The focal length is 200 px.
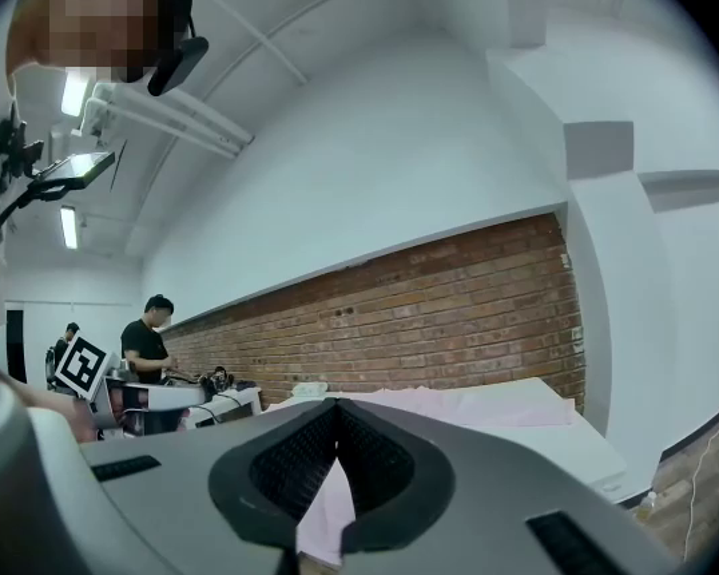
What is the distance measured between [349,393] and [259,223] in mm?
1187

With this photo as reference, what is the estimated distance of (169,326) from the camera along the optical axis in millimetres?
1922

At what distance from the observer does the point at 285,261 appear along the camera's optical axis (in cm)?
109.4

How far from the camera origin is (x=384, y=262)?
3.311ft

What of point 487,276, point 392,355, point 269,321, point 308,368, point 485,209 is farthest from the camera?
point 269,321

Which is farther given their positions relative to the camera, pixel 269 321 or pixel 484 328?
pixel 269 321

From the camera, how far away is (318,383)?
40.32 inches

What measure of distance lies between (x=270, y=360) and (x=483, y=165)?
1.608m

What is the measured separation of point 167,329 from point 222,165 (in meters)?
2.317

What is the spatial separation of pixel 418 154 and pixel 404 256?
48.4cm

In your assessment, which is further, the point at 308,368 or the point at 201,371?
the point at 201,371

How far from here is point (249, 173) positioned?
135.9 centimetres

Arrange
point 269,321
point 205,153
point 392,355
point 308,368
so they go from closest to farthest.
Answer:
1. point 392,355
2. point 308,368
3. point 269,321
4. point 205,153

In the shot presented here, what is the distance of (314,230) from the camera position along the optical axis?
103.2 cm

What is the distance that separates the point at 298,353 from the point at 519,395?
1.121m

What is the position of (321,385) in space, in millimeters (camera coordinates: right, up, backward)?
(-202, -536, -1012)

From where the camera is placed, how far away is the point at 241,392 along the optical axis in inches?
44.83

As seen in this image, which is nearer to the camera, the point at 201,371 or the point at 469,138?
the point at 469,138

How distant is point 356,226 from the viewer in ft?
3.075

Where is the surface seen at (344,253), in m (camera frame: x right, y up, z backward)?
(-0.071, 0.161, -0.948)

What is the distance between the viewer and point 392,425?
0.077 m

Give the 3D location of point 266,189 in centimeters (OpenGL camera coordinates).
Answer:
(-62.2, 68.8, -124.0)

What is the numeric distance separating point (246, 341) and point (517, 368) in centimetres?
168.4
